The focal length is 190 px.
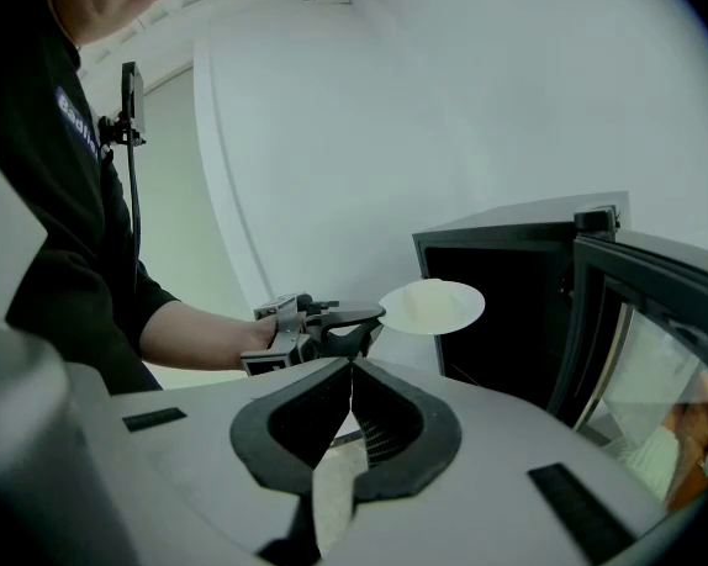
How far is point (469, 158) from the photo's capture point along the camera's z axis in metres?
0.627

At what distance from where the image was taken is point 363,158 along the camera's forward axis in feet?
2.174

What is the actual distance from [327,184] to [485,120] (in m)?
0.663

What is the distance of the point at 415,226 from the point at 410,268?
0.182 metres

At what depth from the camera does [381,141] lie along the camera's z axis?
2.164 ft

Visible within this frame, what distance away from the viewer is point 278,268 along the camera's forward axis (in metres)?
0.691

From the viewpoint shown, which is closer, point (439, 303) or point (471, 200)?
point (439, 303)

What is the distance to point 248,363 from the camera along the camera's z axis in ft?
0.573

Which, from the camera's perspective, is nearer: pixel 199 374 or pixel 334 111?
pixel 334 111

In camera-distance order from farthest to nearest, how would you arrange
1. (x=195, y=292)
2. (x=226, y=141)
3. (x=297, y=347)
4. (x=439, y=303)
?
(x=195, y=292) → (x=226, y=141) → (x=439, y=303) → (x=297, y=347)

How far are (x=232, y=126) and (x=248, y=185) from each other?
0.297 m

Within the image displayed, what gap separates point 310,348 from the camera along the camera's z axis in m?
0.212

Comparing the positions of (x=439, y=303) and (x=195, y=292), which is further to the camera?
(x=195, y=292)

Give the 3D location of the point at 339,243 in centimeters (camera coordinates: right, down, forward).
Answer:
(-5.5, -15.4, 71.3)

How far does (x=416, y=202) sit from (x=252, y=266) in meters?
0.725

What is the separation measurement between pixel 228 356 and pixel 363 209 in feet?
2.169

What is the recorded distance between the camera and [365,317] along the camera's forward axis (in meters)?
0.251

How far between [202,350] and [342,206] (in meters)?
0.641

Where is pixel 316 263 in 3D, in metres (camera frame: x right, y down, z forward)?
(-0.147, -0.076, 0.713)

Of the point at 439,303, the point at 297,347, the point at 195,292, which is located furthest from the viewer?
the point at 195,292

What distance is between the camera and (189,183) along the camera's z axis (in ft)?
1.925

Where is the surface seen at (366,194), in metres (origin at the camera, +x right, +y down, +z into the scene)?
(0.053, -0.354, 0.694)

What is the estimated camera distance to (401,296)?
0.888ft
